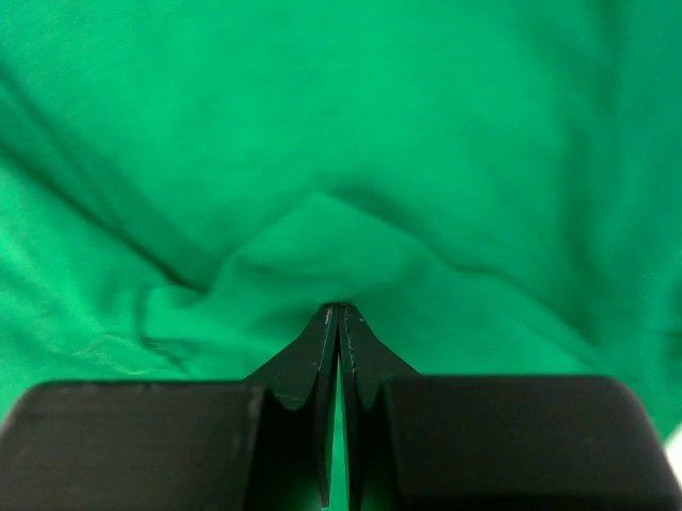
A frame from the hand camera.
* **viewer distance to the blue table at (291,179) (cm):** not found
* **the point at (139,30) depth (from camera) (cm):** 12.3
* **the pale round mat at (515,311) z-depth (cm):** pale round mat not found
